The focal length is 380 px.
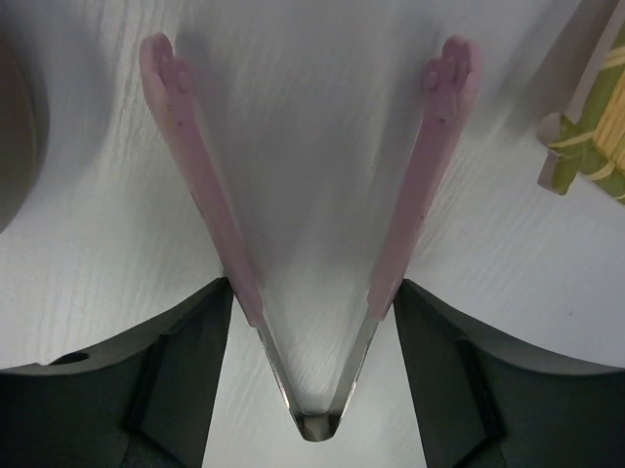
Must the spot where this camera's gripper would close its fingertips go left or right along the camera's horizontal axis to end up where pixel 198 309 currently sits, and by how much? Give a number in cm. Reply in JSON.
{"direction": "left", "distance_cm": 3.2}

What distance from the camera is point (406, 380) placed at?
19.1 centimetres

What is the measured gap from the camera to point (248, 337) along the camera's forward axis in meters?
0.17

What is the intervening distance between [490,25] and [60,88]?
0.13m

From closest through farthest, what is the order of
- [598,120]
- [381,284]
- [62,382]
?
[62,382]
[598,120]
[381,284]

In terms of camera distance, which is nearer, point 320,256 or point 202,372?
point 202,372

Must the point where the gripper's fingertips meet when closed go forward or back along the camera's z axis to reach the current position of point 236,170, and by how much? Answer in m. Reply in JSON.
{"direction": "back", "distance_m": 0.021}

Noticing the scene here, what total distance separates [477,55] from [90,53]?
106 millimetres

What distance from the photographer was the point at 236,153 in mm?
125

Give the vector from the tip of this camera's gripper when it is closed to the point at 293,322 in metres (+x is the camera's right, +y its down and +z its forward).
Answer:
(-0.008, 0.017, 0.016)

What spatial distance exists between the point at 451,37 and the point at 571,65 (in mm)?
45

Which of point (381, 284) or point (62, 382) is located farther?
point (381, 284)

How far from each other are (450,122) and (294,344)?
11.4 cm

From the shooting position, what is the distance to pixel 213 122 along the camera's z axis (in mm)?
120

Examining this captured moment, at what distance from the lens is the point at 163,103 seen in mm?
94

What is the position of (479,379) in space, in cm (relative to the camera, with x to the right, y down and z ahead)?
(3.2, 2.7, 7.4)

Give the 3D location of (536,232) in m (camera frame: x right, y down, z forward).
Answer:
(0.088, -0.002, 0.151)

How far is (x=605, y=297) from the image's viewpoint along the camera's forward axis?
0.17m

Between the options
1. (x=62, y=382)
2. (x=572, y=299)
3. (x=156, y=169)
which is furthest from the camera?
(x=572, y=299)

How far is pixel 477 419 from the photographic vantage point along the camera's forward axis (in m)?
0.07

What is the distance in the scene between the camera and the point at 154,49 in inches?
3.55

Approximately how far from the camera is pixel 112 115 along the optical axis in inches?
4.57

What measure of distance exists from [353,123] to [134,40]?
0.223 feet

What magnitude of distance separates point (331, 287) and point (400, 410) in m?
0.09

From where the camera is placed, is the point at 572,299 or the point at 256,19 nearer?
the point at 256,19

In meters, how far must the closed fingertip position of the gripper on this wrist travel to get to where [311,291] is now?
0.008

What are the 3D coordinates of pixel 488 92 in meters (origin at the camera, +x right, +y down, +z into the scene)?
(0.055, -0.047, 0.121)
